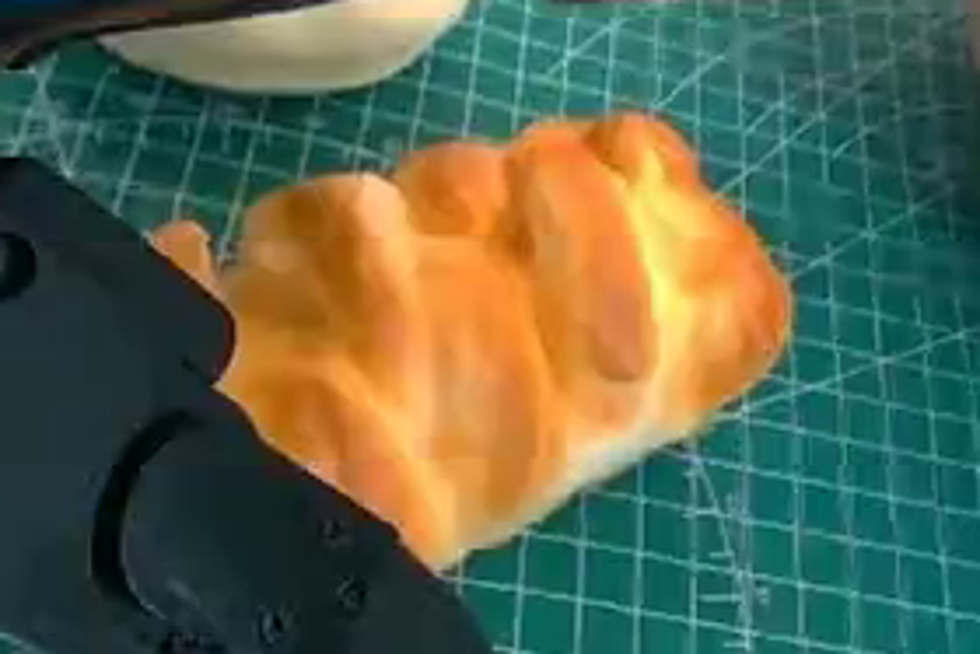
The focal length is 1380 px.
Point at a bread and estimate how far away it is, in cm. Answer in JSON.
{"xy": [477, 330], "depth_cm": 19.4}
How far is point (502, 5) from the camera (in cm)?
29.2
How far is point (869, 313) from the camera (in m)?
0.272
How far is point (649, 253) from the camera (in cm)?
21.2
